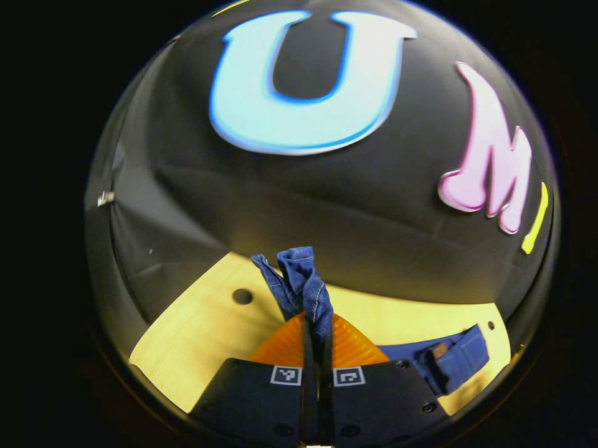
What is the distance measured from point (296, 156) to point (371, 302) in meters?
0.438

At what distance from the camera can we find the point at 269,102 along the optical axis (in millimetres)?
257

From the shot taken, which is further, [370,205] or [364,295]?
[364,295]

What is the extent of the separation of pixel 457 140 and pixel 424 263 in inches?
11.40

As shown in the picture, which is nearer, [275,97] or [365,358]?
[365,358]

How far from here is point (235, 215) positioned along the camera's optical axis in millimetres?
412

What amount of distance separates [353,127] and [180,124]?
13.63 inches

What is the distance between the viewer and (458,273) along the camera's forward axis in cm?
34.7

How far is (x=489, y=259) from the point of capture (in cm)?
30.1

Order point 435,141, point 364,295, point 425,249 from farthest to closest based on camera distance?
point 364,295 > point 425,249 > point 435,141

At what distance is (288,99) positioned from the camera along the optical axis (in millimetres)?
249

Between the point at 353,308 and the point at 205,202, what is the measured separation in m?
0.453

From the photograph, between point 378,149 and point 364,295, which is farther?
point 364,295

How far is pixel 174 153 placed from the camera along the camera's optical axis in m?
0.352

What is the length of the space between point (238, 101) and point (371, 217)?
0.326m

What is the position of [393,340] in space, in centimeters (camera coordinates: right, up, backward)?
(21.0, -31.0, -34.9)

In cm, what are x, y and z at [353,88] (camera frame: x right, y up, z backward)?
(7.2, 22.8, -21.9)

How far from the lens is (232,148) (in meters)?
0.318

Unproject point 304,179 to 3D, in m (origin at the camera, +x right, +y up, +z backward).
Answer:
(0.008, 0.082, -0.315)

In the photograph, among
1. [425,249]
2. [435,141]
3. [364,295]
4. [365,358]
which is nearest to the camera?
[365,358]

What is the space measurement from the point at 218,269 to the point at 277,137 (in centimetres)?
40.1

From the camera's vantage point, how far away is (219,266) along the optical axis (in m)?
0.504

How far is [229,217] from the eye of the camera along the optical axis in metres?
0.422
